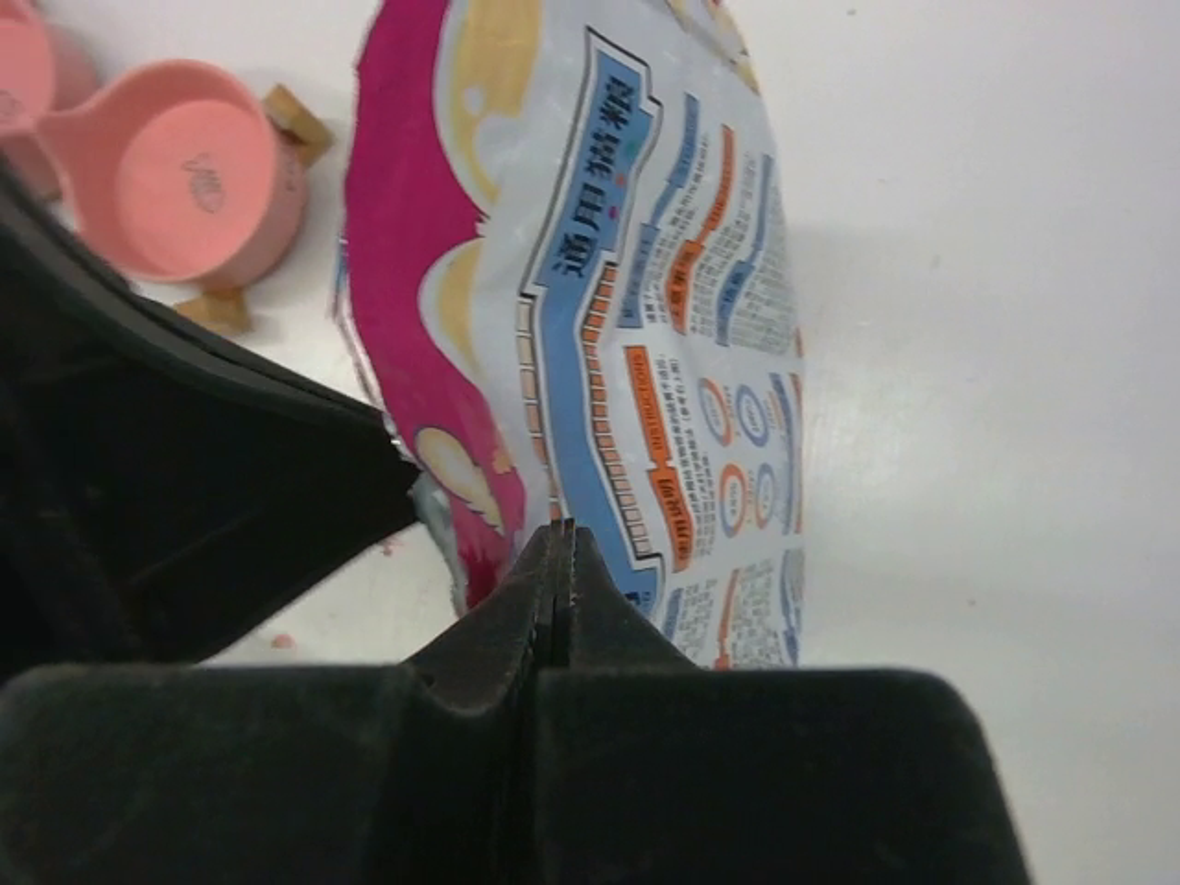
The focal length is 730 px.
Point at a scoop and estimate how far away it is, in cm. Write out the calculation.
Location: (181, 183)
Edges: (125, 75), (235, 286)
Size in the image = √((235 - 125)² + (286 - 75)²) = 238 px
True size ≈ 13.2 cm
Depth = focal length × true size / size in the image = 730 × 13.2 / 238 = 40.5 cm
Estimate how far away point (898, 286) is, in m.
0.42
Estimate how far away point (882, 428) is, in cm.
42.1
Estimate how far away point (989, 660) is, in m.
0.41
